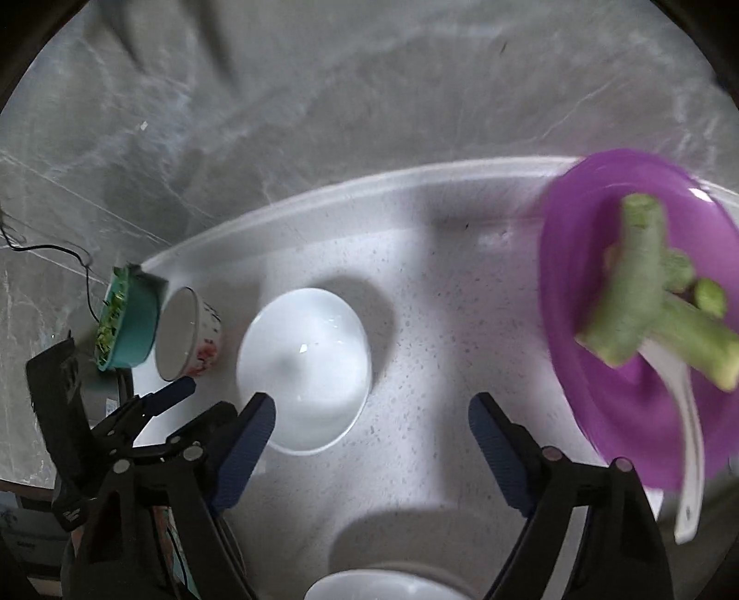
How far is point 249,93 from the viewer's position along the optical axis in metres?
0.11

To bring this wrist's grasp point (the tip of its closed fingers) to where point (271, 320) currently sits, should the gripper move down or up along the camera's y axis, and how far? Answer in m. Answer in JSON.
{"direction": "up", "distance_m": 0.034}

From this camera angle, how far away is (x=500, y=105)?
11.2 centimetres

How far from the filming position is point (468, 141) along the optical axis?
0.479 ft

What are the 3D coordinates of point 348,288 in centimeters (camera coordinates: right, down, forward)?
(-2.0, -2.6, 25.6)

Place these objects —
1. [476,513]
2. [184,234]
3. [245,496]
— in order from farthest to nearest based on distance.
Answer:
1. [184,234]
2. [245,496]
3. [476,513]

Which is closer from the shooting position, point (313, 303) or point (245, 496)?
point (313, 303)

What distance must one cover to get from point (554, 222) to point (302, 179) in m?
0.18

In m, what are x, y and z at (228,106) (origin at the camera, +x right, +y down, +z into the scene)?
(-0.088, -0.132, 0.122)

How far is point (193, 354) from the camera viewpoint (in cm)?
24.7

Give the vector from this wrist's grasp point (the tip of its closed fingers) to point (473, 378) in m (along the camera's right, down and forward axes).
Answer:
(0.075, 0.008, 0.065)

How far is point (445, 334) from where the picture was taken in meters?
0.21

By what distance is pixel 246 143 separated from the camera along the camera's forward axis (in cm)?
15.7

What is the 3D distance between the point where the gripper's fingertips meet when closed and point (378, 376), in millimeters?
94

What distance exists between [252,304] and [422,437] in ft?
0.75

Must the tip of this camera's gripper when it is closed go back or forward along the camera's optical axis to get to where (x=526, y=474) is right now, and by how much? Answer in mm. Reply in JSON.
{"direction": "back", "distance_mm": 69}

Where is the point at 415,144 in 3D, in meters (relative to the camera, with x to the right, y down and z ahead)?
(0.030, -0.113, 0.157)

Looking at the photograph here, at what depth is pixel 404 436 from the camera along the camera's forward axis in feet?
0.66

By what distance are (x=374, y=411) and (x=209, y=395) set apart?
214mm

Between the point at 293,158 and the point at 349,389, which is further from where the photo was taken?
the point at 349,389

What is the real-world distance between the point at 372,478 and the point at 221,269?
31.7 cm

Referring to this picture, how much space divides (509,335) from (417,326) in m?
0.07

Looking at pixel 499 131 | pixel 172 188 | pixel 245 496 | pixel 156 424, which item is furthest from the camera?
pixel 156 424

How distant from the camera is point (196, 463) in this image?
6.2 cm

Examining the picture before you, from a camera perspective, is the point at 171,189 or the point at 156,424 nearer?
the point at 171,189

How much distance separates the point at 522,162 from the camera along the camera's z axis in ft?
0.49

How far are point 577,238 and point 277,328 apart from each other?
226 millimetres
